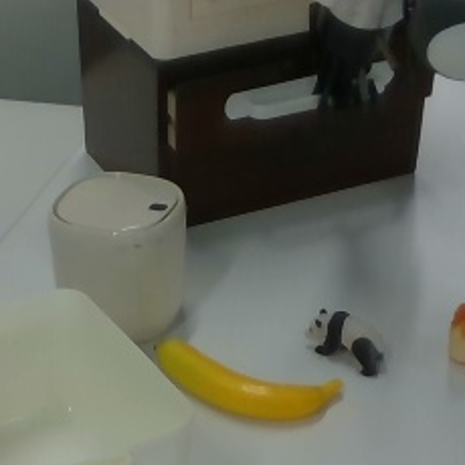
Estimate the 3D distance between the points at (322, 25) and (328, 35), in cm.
1.3
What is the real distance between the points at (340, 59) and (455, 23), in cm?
24.1
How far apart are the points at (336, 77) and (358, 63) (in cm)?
5.4
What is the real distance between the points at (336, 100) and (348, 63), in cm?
5.8
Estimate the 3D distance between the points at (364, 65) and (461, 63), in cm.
20.9
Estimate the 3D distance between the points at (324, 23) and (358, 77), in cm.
7.1
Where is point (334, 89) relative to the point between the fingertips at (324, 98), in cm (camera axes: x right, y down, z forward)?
0.0, 0.4, -5.4
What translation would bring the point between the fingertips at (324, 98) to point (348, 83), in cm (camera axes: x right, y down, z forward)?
1.5, -0.2, -5.5
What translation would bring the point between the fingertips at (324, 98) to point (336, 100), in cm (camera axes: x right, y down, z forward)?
0.0, 1.7, -6.2
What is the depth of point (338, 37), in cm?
121.7
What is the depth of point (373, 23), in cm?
117.5
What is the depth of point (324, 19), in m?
1.221
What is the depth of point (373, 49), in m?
1.229
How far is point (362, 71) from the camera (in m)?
1.259
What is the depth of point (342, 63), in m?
1.270
